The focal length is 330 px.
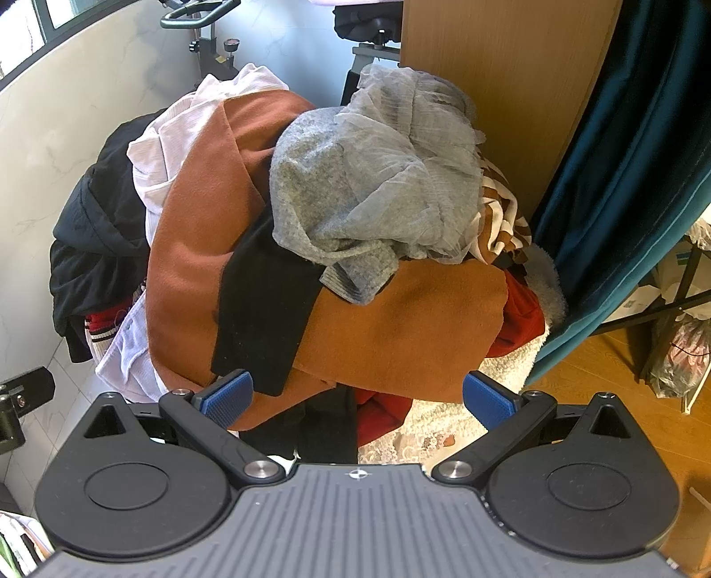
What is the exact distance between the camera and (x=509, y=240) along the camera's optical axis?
1.299 feet

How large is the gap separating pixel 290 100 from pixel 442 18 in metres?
0.275

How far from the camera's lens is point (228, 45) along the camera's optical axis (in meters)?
0.805

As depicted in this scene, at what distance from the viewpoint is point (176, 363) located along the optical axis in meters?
0.366

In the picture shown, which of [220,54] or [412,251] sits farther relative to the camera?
[220,54]

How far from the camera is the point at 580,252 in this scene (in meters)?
0.504

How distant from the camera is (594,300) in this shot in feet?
1.283

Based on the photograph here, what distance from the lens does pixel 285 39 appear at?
1052mm

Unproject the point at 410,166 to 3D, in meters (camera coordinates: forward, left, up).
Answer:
(0.311, -0.053, 0.128)

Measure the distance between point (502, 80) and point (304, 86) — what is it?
1091mm

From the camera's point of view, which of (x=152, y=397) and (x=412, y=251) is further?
(x=152, y=397)

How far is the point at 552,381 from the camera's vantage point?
1.021 meters

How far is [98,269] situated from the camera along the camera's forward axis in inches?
15.86

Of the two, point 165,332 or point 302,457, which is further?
point 302,457

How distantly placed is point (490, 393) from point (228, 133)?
419 mm

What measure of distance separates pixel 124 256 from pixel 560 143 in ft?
2.414

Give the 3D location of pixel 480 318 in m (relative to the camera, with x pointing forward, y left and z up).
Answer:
(0.413, -0.161, -0.032)

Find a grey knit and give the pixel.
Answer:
(373, 190)
